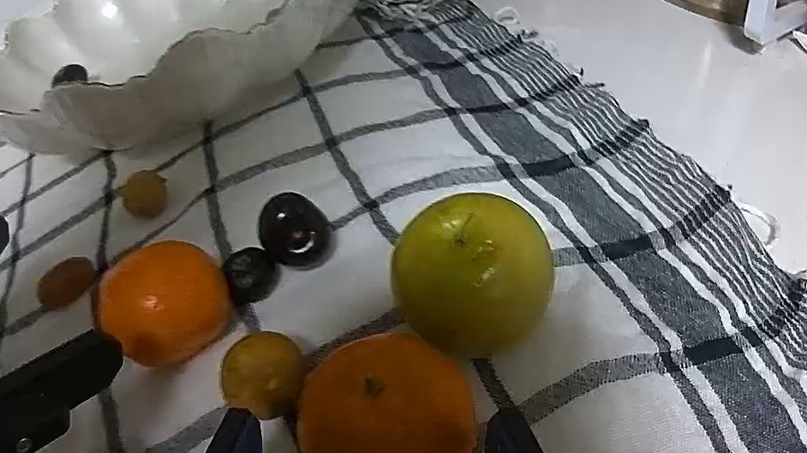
Would the green fruit go between two walls 30 millimeters apart? Answer in JSON.
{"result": false}
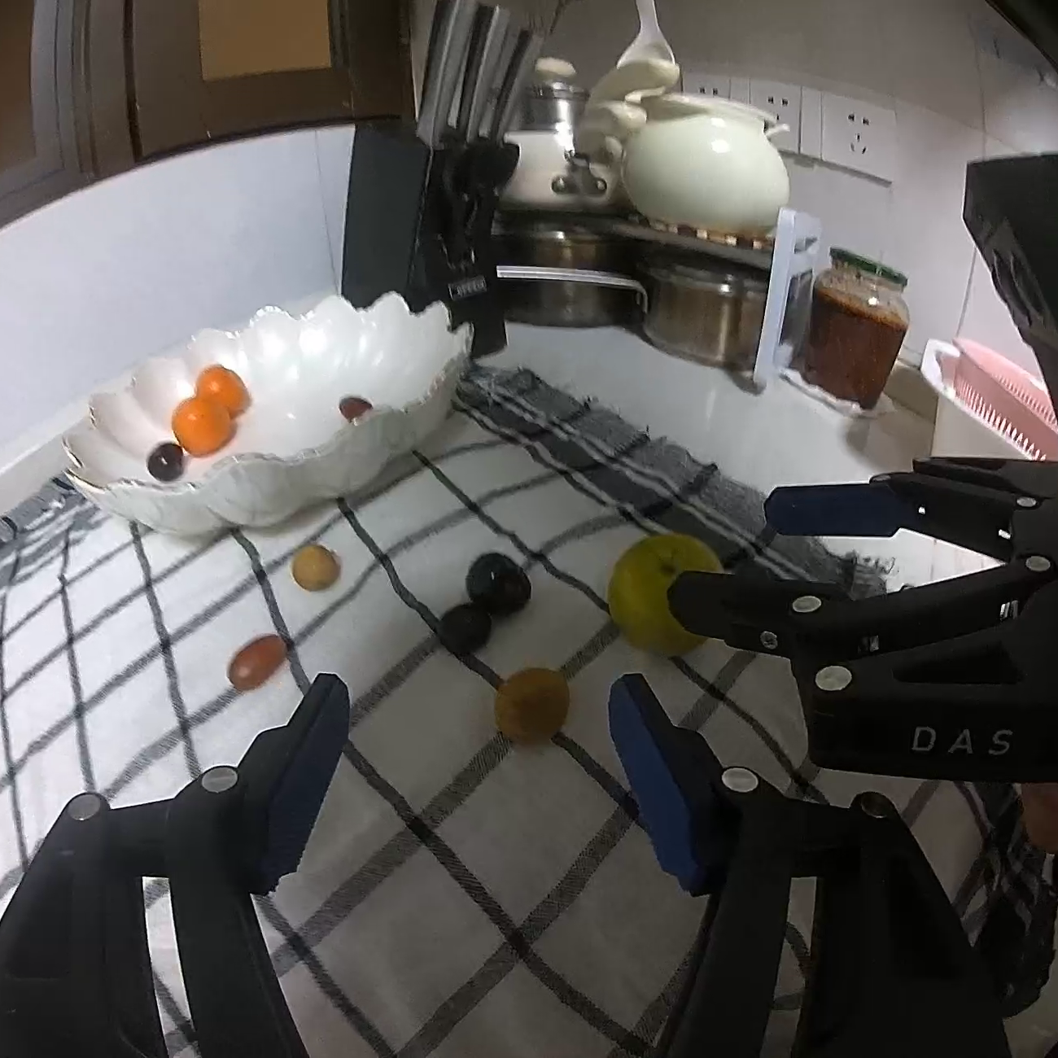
Would the brown round fruit seen at (x=531, y=706) go between two walls 10 millimeters apart? Answer in JSON.
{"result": false}
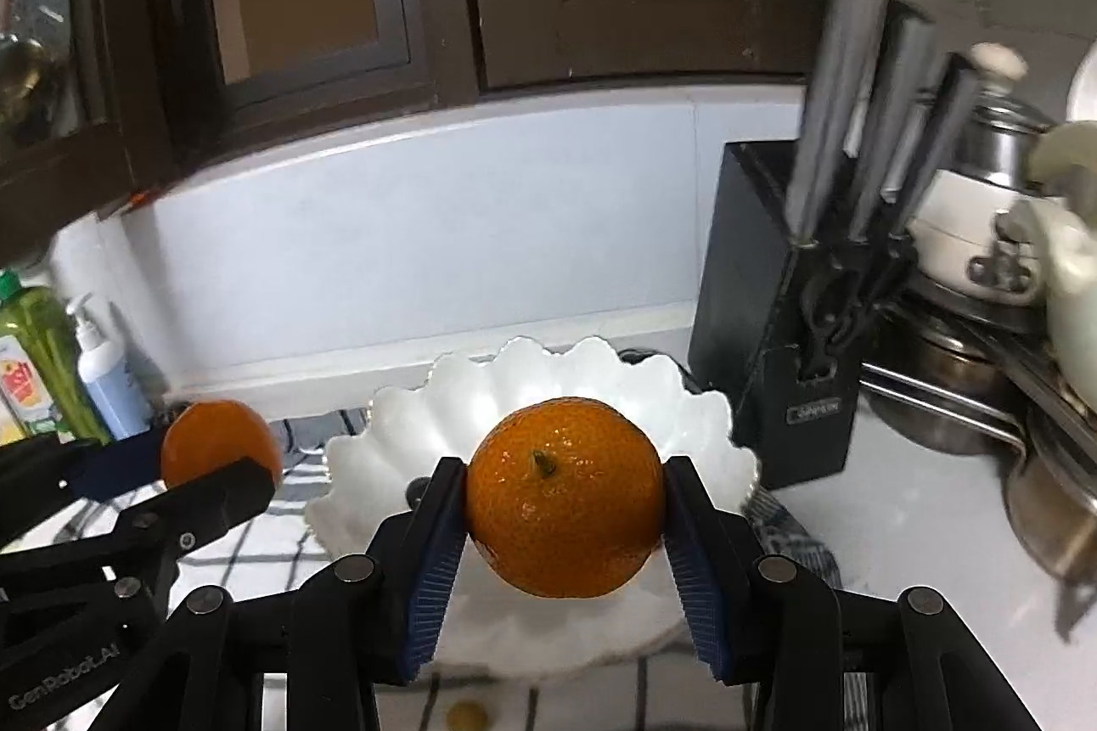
Would the bigger orange seen at (x=563, y=480) go between two walls 90 millimeters apart? Answer in JSON.
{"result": true}
